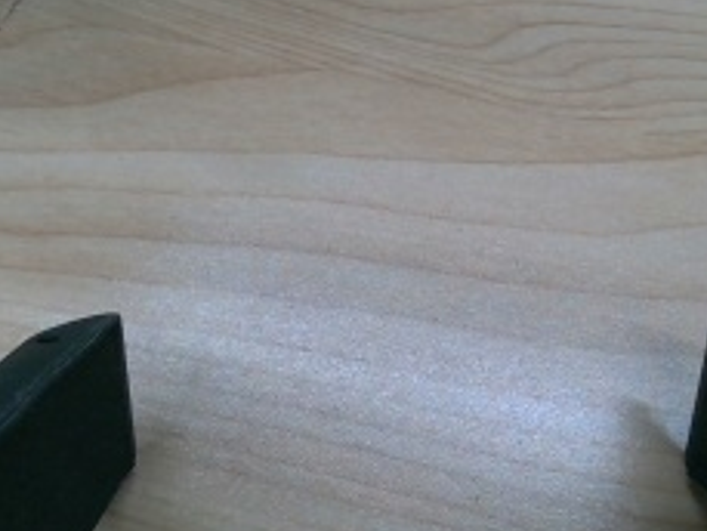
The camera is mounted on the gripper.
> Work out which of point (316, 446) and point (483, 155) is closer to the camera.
point (316, 446)
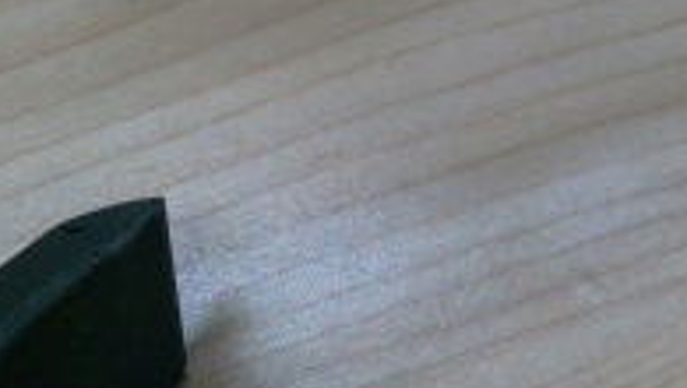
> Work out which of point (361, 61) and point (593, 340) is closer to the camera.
point (593, 340)
